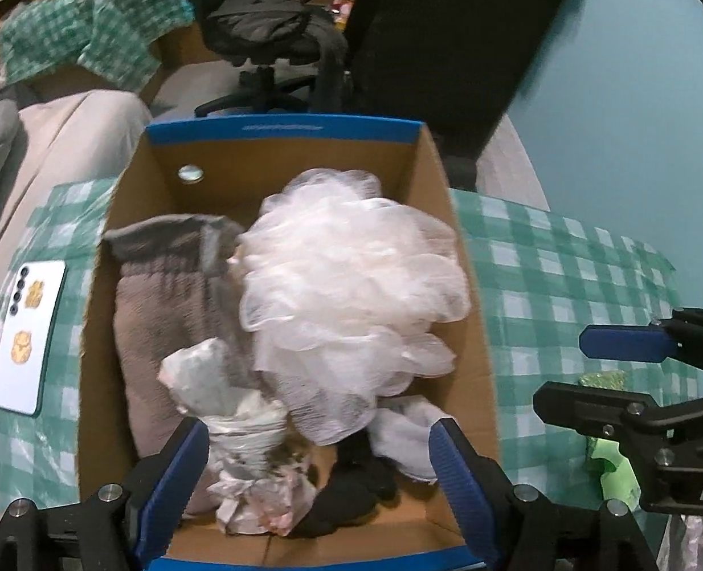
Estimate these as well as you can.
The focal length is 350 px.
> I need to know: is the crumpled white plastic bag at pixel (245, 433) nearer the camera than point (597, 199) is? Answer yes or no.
yes
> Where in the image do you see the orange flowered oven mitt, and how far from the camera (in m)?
not in view
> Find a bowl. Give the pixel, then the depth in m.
not in this picture
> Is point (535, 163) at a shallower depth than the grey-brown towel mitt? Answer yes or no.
no
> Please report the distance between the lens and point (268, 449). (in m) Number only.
0.181
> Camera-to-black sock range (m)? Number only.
0.205
